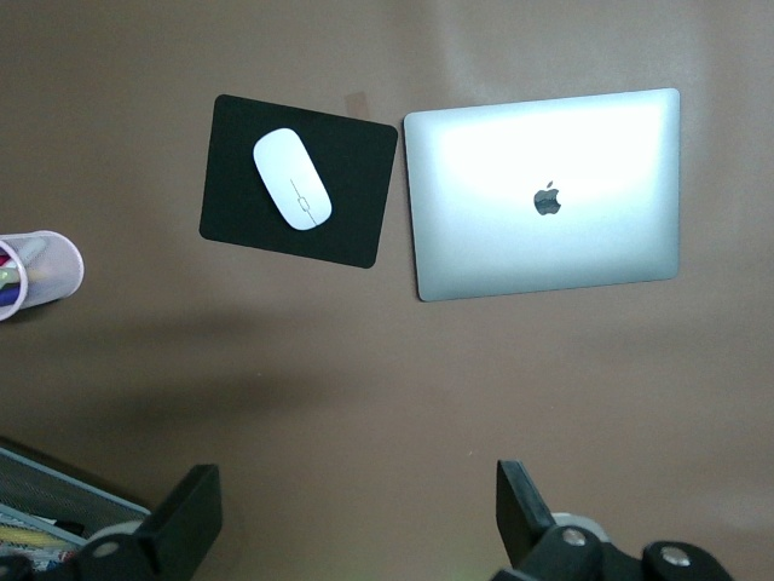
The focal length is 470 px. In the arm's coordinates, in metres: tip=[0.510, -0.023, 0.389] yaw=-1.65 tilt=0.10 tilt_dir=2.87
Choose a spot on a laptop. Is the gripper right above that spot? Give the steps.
Laptop: at (538, 194)
Where the gripper would land: (388, 285)
Error right in the picture ≈ 0.172 m
Error up in the picture ≈ 0.101 m
Picture right, in the arm's axes = (cos(yaw), sin(yaw)) = (cos(-1.65), sin(-1.65)) = (-0.079, -0.997)
Picture up, in the arm's axes = (-sin(yaw), cos(yaw)) = (0.997, -0.079)
Move = error right · picture right + error up · picture up = 0.172 · (-0.079, -0.997) + 0.101 · (0.997, -0.079) = (0.087, -0.179) m
New position = tip + move = (0.510, -0.023) + (0.087, -0.179) = (0.597, -0.202) m
Distance to move = √(0.087² + (-0.179)²) = 0.199 m
Lined up (within 0.02 m)? 0.199 ≥ 0.02, so no
